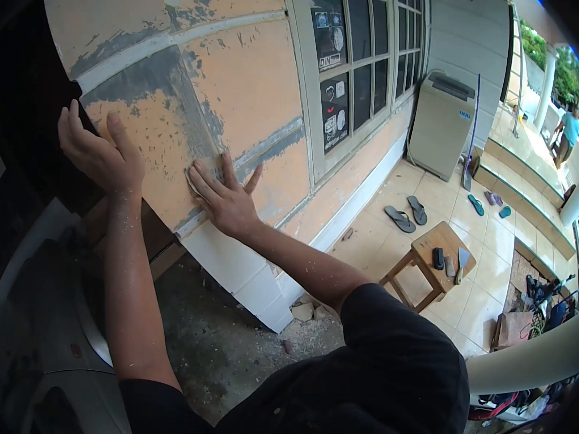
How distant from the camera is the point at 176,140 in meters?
0.30

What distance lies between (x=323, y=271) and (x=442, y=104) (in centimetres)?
185.8

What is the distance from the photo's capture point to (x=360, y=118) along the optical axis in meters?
0.93

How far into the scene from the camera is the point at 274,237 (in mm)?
421

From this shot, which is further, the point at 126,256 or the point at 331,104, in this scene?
the point at 331,104

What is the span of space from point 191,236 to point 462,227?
78.44 inches

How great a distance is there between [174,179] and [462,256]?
1166mm

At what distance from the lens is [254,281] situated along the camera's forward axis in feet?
2.46

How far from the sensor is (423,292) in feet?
4.04

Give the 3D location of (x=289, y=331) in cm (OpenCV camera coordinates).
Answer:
(1.2, 80.6, 141.2)

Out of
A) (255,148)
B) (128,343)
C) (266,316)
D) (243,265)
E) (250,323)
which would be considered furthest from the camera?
(250,323)

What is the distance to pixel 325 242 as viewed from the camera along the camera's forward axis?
4.327 ft

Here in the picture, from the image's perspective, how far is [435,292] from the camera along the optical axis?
32.23 inches

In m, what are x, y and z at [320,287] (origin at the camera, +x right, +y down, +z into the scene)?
(0.060, 0.136, 0.411)

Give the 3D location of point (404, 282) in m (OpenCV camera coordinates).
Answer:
(0.689, 0.386, 1.154)

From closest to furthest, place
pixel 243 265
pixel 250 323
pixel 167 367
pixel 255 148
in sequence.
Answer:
pixel 167 367
pixel 255 148
pixel 243 265
pixel 250 323

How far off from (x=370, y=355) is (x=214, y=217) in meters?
0.34

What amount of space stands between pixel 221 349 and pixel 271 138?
57.11 inches

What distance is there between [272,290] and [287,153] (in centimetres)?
56.4

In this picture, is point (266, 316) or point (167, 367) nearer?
point (167, 367)

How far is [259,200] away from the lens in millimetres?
652

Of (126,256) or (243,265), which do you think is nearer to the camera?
(126,256)

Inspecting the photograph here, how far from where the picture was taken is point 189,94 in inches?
10.97
